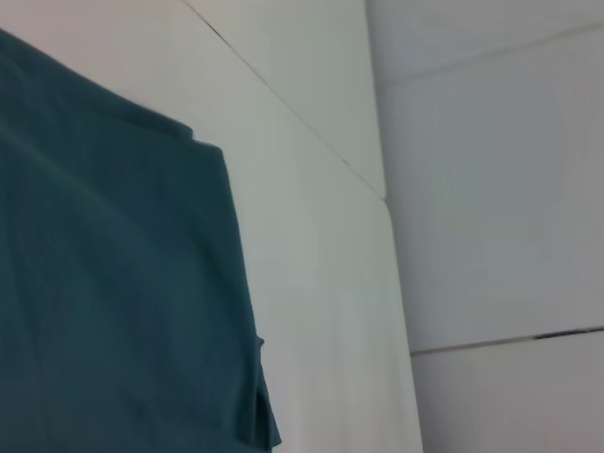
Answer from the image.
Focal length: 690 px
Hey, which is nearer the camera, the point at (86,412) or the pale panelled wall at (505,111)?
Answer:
The point at (86,412).
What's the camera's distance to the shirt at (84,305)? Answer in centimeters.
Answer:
30.5 centimeters.
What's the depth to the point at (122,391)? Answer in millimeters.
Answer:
315 millimeters.
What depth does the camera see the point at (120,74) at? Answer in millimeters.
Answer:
373 millimeters.
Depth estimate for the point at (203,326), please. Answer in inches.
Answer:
15.3 inches.
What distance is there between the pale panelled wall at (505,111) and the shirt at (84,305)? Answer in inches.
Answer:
27.9 inches.
